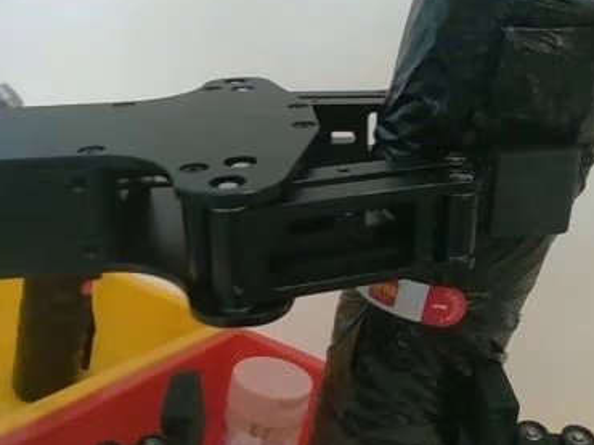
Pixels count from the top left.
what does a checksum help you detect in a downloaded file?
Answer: Corruption or changed data
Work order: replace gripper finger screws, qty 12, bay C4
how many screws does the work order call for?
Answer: 12 screws
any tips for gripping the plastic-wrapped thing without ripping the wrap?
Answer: Grip gently, don't drag it
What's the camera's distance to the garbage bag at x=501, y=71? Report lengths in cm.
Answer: approximately 11.5 centimetres
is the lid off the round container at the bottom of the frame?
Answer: No, its lid is on.
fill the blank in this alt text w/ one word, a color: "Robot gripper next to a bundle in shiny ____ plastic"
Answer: Black
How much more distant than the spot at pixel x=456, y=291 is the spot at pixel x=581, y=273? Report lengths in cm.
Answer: approximately 27.4 centimetres
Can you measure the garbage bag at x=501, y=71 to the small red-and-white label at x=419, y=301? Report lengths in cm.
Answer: approximately 5.5 centimetres
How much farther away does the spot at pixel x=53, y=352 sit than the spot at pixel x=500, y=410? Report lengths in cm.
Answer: approximately 27.8 centimetres
